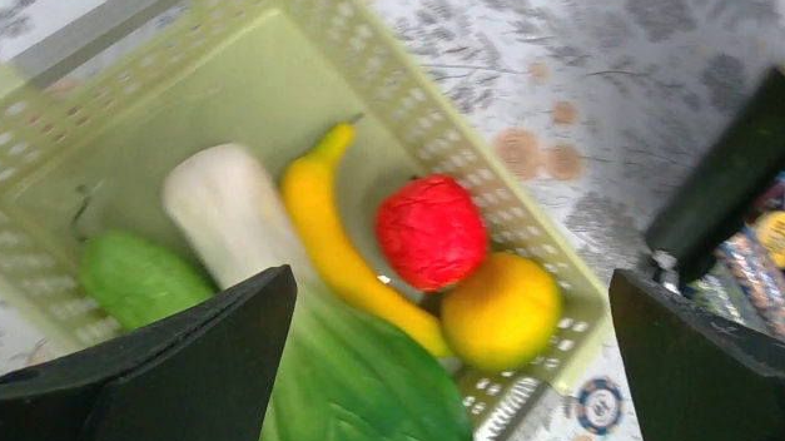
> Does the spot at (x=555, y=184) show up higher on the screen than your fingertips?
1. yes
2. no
1. yes
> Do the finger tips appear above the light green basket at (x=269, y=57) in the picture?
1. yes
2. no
2. no
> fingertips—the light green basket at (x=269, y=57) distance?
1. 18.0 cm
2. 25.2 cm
2. 25.2 cm
